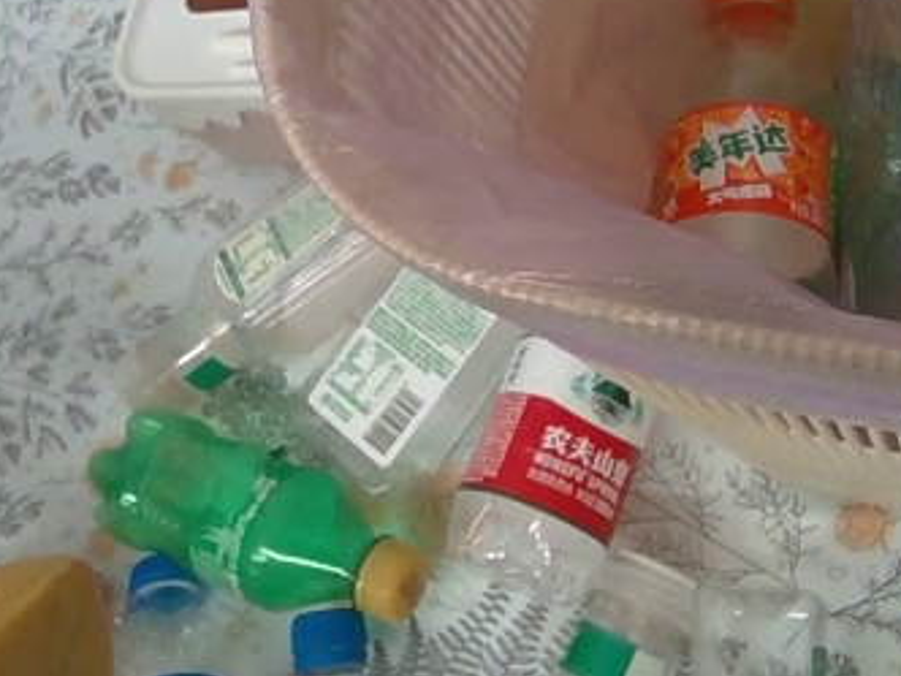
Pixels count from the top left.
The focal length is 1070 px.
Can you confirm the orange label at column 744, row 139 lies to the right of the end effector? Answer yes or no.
Yes.
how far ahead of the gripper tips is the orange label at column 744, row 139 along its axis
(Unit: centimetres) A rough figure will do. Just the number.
26
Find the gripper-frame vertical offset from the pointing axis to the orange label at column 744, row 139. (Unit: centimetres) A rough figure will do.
6 down
